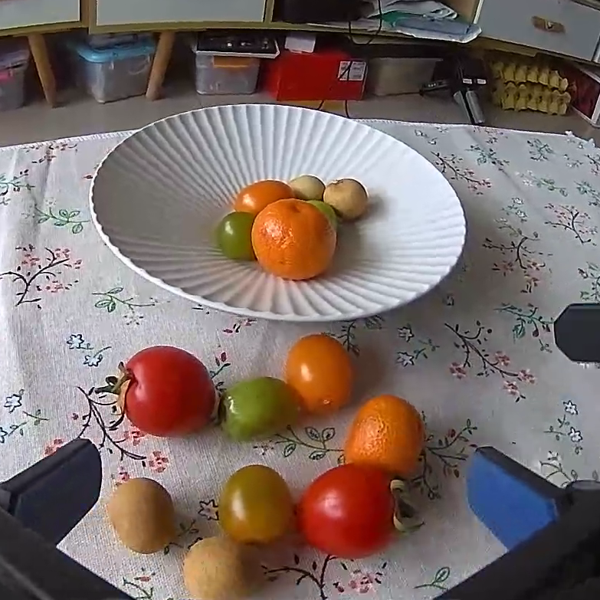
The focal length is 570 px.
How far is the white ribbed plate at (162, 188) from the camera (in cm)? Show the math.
Real span ≈ 20.5 cm
Edges: (91, 190), (465, 233)
Span in the image = √((465 - 91)² + (233 - 190)²) = 376 px
Distance from the camera = focal length · real span / span in the image = 570 · 20.5 / 376 = 31.1 cm
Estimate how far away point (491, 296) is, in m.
0.338
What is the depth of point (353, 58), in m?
1.241
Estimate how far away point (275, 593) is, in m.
0.196
